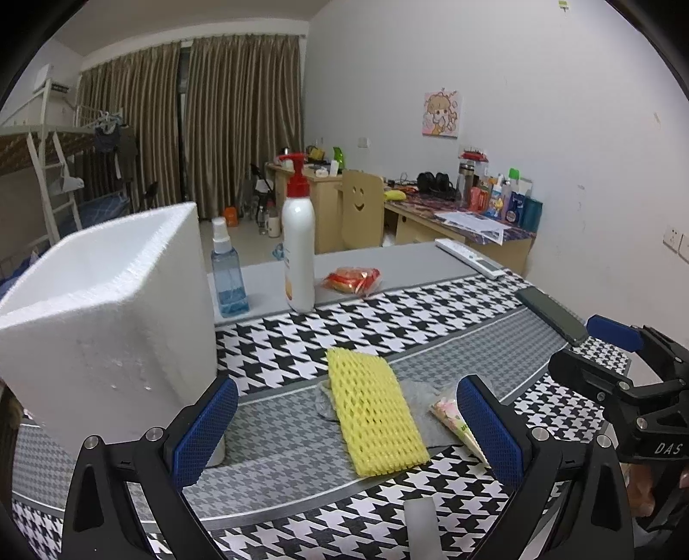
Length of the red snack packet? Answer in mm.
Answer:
79mm
